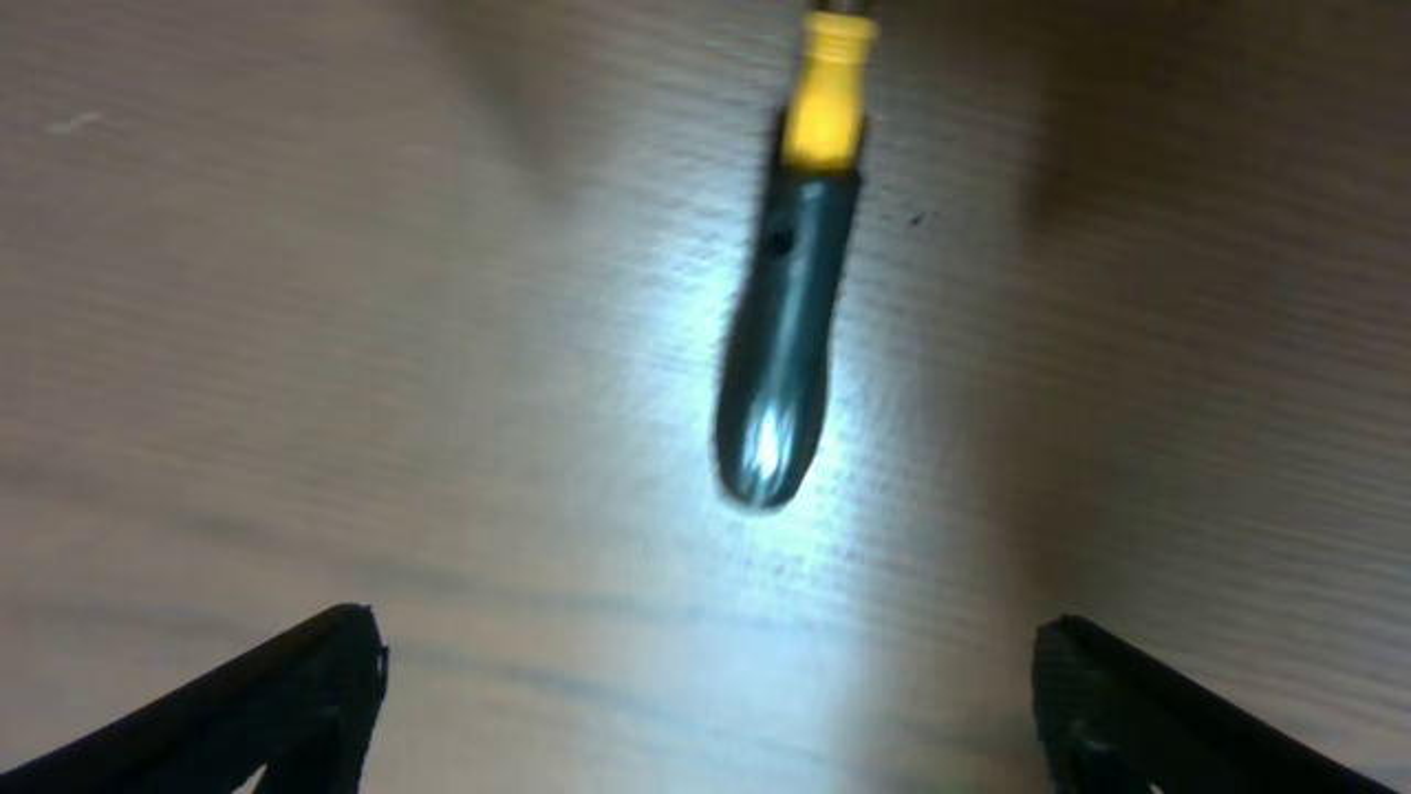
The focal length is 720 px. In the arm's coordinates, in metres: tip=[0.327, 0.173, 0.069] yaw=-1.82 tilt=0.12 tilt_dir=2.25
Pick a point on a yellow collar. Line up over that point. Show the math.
Yellow collar: pixel (827, 111)
Spot straight below the gripper: (729, 402)
Offset right in the image ≈ 0.014 m
Offset up in the image ≈ 0.057 m
Image right, in the arm's axes = (cos(yaw), sin(yaw)) = (cos(-1.82), sin(-1.82)) = (-0.247, -0.969)
Image up, in the arm's axes = (-sin(yaw), cos(yaw)) = (0.969, -0.247)
Move = offset right · image right + offset up · image up = 0.014 · (-0.247, -0.969) + 0.057 · (0.969, -0.247) = (0.052, -0.028) m
New position = tip + move = (0.327, 0.173) + (0.052, -0.028) = (0.379, 0.145) m
Length of the move = √(0.052² + (-0.028)²) = 0.059 m
Lined up to begin with (within 0.02 m)? 0.059 ≥ 0.02, so no
